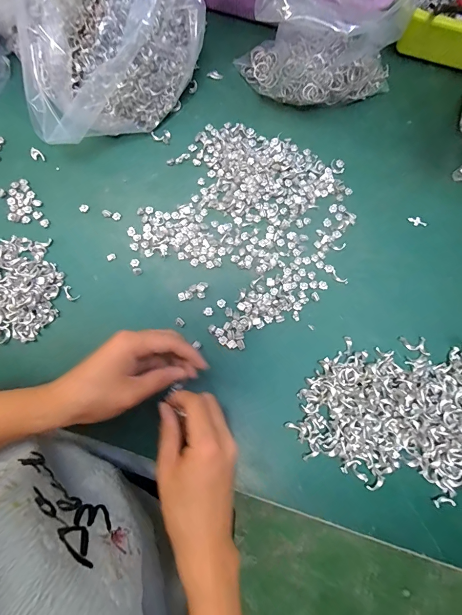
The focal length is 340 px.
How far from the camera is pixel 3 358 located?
349 millimetres

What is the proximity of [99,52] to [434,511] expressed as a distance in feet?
1.956

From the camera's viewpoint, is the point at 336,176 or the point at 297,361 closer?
the point at 297,361

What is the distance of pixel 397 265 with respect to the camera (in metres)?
0.403

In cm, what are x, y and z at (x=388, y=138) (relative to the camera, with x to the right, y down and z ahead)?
(20.9, -22.8, 45.2)

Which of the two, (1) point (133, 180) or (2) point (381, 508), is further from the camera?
(1) point (133, 180)

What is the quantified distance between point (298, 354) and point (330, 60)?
14.14 inches

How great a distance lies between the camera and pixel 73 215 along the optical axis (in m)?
0.391

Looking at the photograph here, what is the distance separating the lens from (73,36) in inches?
14.73

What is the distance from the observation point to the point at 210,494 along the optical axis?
0.262 metres

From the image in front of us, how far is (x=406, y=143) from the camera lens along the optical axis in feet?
1.484

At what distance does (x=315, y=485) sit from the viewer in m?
0.342

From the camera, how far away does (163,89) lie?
1.325 ft

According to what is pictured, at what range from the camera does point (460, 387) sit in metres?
0.360

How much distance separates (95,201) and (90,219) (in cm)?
2.6

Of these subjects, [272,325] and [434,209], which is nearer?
[272,325]

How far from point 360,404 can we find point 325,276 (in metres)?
0.138

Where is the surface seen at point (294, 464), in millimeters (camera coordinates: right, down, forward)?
(60, 150, 344)

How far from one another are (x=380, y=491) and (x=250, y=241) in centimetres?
28.3

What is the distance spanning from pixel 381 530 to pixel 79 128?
1.647ft

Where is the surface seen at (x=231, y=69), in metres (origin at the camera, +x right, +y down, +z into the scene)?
(-0.001, -0.329, 0.448)
